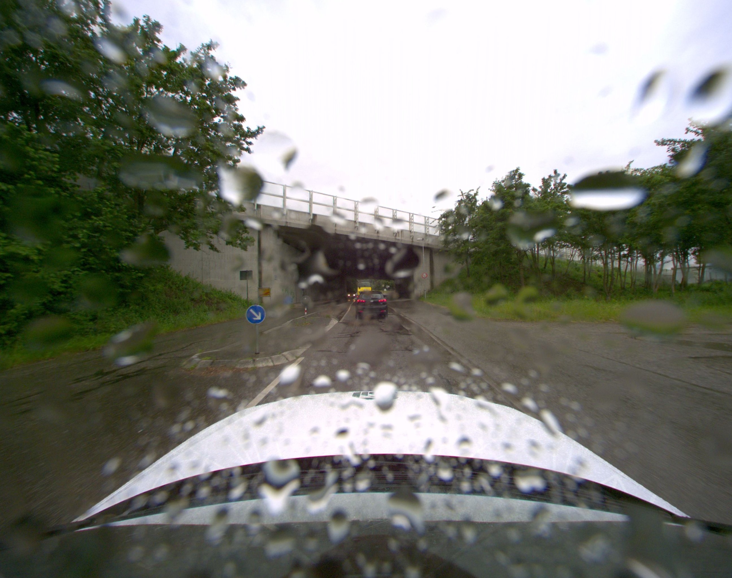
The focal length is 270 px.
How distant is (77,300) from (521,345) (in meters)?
13.0

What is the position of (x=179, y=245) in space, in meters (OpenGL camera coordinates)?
(-15.14, 3.30, -21.62)

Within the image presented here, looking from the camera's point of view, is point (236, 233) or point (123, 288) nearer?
point (123, 288)

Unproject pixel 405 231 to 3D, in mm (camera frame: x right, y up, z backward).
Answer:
(4155, 6556, -32606)

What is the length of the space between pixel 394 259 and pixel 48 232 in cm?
3881

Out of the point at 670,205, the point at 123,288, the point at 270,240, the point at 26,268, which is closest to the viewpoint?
the point at 26,268

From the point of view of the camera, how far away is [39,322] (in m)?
7.70

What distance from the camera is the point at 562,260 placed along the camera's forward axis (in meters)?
48.6

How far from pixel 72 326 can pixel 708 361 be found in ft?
50.4

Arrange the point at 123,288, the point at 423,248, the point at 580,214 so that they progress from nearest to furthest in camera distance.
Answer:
the point at 123,288, the point at 580,214, the point at 423,248

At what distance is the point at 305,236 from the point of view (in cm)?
2826

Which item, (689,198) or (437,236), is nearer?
(689,198)

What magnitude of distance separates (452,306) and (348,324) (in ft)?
27.8

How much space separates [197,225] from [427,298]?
2101cm

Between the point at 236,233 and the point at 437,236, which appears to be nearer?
the point at 236,233

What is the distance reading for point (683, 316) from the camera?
33.7ft

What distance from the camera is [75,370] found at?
757cm

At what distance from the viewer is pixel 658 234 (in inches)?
509

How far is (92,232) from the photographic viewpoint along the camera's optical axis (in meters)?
8.73

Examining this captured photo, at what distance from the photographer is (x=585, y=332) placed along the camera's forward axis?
8417 millimetres

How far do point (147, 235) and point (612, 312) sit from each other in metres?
18.6

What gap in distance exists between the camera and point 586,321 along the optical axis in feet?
33.8

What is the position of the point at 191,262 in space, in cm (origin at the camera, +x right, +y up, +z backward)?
(-1440, 198, -2201)
